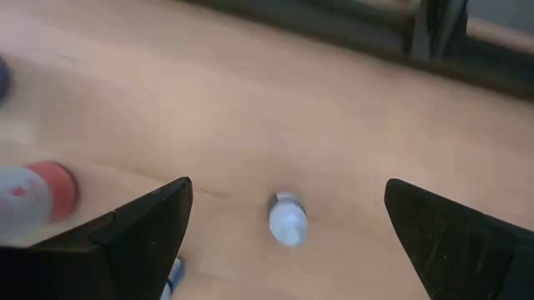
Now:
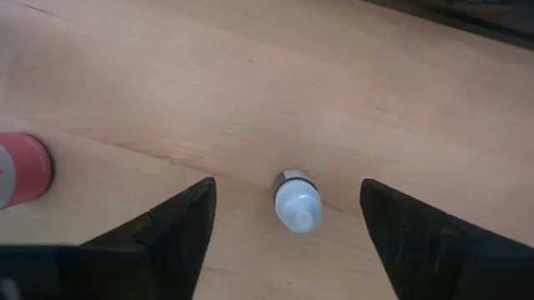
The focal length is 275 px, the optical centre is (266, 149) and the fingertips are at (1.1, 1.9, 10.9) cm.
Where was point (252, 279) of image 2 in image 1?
[248, 286]
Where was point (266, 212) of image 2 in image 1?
[261, 229]
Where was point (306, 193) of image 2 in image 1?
[294, 212]
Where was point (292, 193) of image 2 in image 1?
[282, 212]
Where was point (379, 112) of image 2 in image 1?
[356, 141]
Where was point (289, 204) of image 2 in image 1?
[280, 222]
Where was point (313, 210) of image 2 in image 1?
[300, 228]
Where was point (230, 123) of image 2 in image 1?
[228, 151]
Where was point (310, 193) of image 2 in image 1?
[298, 212]
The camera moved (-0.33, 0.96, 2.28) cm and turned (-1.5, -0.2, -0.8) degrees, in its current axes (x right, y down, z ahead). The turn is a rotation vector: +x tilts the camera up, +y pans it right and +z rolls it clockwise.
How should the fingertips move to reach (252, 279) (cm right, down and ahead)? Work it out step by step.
Same point in image 1: (248, 286)
Lens distortion: small
Corrected for the turn = (248, 286) rotated by (1.5, 0.2, 0.8) degrees = (247, 277)
Shift in x = 247 - 252 = -5 px, too small to triangulate
Estimated depth ~ 13.9 cm
Right of the camera = (x - centre x) * depth / focal length = (252 - 266) * 13.9 / 275 = -0.7 cm
Down from the camera = (y - centre y) * depth / focal length = (279 - 149) * 13.9 / 275 = 6.6 cm
From the fingertips = (right, down, depth) - fingertips = (-0.7, 6.6, 13.9) - (1.1, 1.9, 10.9) = (-1.8, 4.7, 3.0) cm
Would the fingertips close on that exact spot? no
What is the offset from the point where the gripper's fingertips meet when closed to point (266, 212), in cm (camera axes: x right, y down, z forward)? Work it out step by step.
Same point in image 1: (261, 229)
Lens distortion: small
Corrected for the turn = (261, 229) rotated by (1.5, 0.2, 0.8) degrees = (261, 221)
Shift in y = 221 - 212 = 9 px, too small to triangulate
Estimated depth ~ 13.7 cm
Right of the camera = (x - centre x) * depth / focal length = (266 - 266) * 13.7 / 275 = 0.0 cm
Down from the camera = (y - centre y) * depth / focal length = (212 - 149) * 13.7 / 275 = 3.1 cm
From the fingertips = (right, down, depth) - fingertips = (0.0, 3.1, 13.7) - (1.1, 1.9, 10.9) = (-1.1, 1.2, 2.8) cm
Would the fingertips close on that exact spot? no
